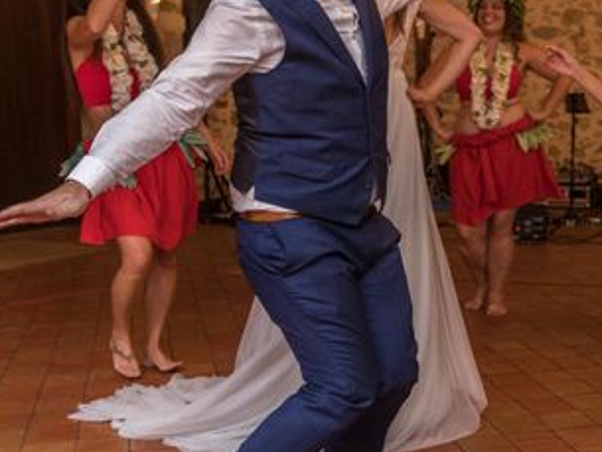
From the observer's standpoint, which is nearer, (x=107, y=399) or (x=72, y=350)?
(x=107, y=399)

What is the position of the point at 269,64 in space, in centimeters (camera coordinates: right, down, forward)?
(-7, -37, 259)

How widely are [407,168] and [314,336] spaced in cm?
122

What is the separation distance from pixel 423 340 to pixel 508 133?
2523mm

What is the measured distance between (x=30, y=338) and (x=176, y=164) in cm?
132

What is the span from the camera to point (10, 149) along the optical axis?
9.35 m

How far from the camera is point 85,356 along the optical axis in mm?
5217

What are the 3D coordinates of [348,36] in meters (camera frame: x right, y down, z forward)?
(0.12, -0.46, 2.71)

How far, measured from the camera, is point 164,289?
16.3ft

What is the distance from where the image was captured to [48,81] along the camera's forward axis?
956 centimetres

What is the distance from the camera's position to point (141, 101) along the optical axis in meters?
2.52

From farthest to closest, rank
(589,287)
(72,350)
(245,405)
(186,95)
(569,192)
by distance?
(569,192)
(589,287)
(72,350)
(245,405)
(186,95)

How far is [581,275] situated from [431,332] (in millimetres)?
3658

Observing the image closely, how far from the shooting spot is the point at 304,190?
2608 millimetres

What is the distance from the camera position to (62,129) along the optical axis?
976 centimetres

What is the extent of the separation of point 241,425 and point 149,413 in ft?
1.53

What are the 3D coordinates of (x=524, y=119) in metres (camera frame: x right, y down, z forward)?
(1.22, -0.58, 6.03)

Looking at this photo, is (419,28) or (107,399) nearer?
(107,399)

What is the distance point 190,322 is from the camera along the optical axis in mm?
5907

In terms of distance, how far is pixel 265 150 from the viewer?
263 centimetres

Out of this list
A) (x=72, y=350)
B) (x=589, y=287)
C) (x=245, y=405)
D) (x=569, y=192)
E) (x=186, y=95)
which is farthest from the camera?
(x=569, y=192)

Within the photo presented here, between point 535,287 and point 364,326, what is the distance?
421cm

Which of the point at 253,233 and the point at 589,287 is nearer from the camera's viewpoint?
the point at 253,233
